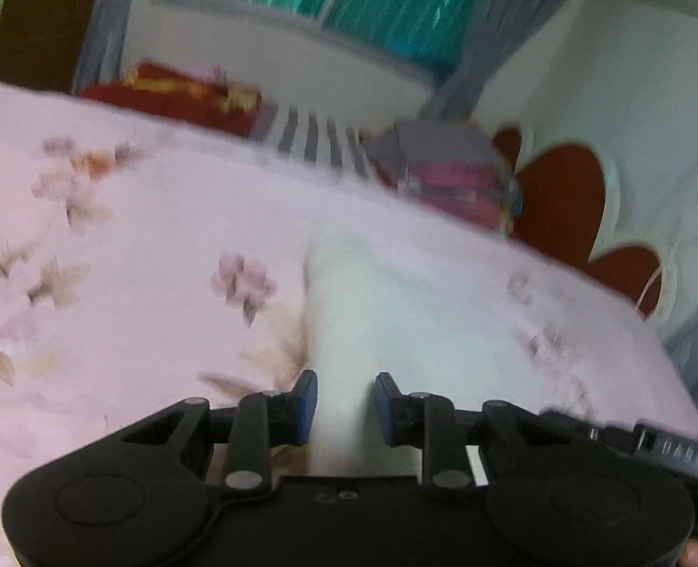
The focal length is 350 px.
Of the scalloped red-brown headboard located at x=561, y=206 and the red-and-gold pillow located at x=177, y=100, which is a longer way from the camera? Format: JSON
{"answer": "scalloped red-brown headboard"}
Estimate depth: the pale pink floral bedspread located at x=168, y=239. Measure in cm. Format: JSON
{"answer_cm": 24.4}
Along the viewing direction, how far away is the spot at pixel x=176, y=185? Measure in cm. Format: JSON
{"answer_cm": 29.6}
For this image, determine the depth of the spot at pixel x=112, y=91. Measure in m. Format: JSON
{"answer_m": 0.816}
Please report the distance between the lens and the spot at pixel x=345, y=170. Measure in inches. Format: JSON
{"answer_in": 49.4}
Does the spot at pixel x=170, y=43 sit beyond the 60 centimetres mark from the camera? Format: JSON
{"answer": true}
